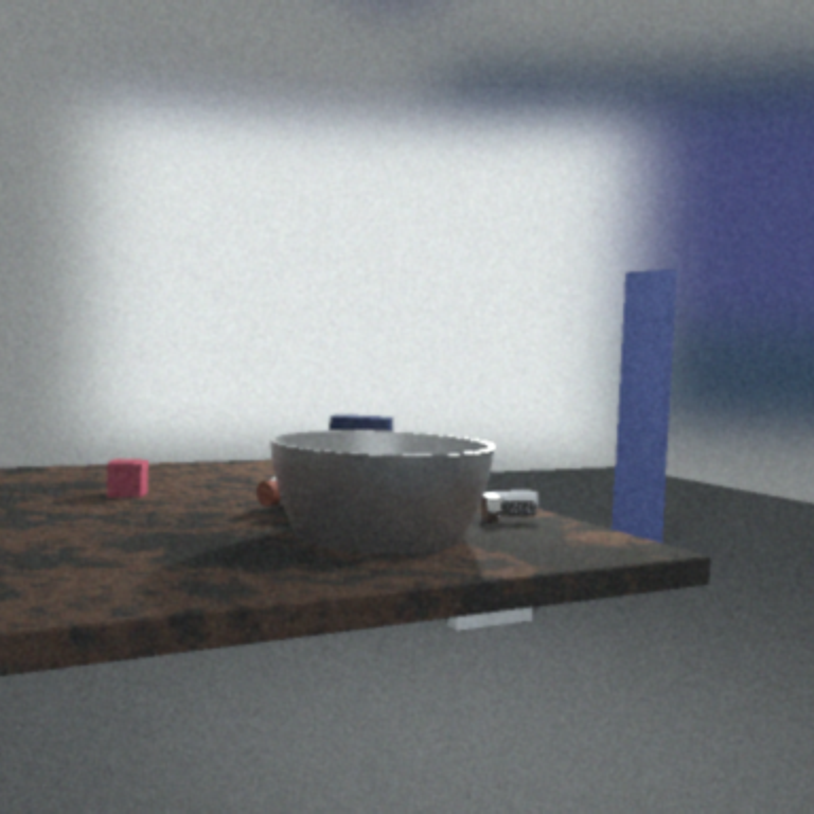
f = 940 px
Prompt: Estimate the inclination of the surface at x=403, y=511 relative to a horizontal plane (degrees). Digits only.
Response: 72

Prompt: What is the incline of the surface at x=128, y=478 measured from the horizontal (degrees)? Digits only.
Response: 90

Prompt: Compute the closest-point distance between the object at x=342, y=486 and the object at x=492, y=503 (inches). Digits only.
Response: 1.9

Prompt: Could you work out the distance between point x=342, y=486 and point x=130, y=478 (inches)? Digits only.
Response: 15.8

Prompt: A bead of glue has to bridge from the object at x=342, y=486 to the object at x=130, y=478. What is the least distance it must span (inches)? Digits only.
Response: 9.4

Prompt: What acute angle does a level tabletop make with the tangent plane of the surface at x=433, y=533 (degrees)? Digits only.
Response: 67

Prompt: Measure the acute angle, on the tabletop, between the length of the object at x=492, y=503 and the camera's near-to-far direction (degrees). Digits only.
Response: 75

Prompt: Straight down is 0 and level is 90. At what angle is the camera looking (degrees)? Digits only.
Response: 86

